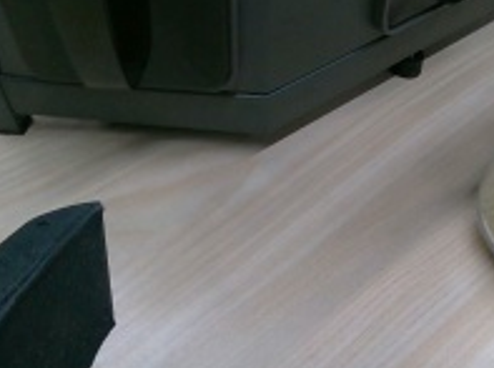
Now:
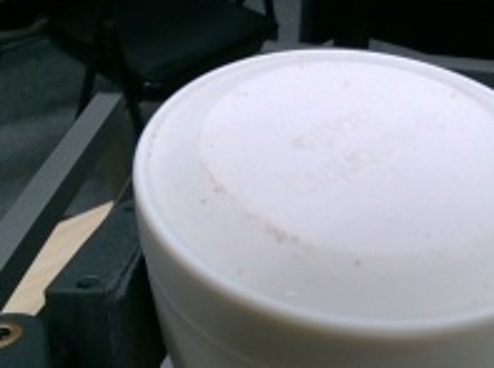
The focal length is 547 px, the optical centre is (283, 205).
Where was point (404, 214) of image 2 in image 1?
out of view
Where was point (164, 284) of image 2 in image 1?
on the gripper
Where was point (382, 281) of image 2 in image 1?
out of view
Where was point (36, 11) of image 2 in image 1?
out of view
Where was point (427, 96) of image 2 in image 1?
out of view
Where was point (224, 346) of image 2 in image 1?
on the gripper
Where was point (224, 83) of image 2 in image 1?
out of view
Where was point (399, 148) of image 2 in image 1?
out of view
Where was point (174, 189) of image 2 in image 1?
out of view
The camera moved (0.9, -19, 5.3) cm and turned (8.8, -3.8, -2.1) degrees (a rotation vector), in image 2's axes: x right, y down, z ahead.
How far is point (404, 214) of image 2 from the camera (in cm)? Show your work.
In image 1: out of view, so can't triangulate
Depth by eye: about 6.2 cm
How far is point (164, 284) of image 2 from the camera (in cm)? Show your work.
In image 1: it moves with the camera, so can't triangulate
Depth by eye: about 6.3 cm
